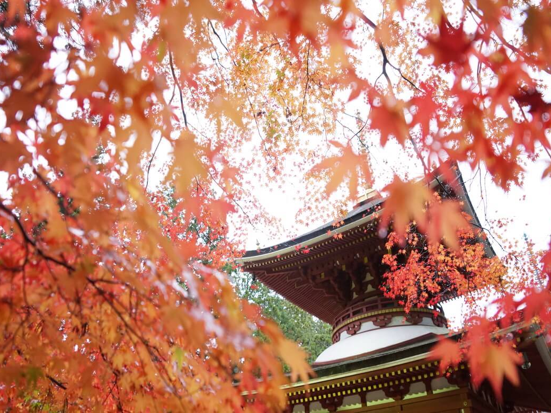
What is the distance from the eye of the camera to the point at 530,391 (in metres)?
7.10

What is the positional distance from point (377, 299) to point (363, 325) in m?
0.58

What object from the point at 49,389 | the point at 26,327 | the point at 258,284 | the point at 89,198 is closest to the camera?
the point at 89,198

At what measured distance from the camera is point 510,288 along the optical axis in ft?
21.6

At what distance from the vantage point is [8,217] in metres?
1.57

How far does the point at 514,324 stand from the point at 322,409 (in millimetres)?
3441

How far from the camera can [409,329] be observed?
23.5 ft

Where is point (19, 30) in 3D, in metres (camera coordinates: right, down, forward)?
(-2.59, -1.78, 3.98)

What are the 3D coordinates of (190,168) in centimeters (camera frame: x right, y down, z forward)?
(-31, -14, 143)

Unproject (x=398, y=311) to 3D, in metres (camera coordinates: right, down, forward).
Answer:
(2.29, 1.94, 7.33)

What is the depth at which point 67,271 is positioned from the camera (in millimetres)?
1578

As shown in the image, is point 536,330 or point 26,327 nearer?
point 26,327

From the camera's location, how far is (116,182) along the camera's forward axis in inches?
74.3

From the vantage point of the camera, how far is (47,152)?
1849mm

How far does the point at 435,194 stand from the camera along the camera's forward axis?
661 centimetres

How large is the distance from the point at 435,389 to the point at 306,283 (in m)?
3.52

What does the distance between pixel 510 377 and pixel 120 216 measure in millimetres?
1614

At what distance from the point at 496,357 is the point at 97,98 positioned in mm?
2161

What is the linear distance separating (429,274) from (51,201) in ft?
21.7

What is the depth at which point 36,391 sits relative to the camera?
332cm

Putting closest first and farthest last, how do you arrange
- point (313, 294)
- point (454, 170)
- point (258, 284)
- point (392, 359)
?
point (392, 359)
point (454, 170)
point (313, 294)
point (258, 284)

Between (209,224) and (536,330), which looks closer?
(536,330)

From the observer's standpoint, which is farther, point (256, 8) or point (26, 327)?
point (256, 8)
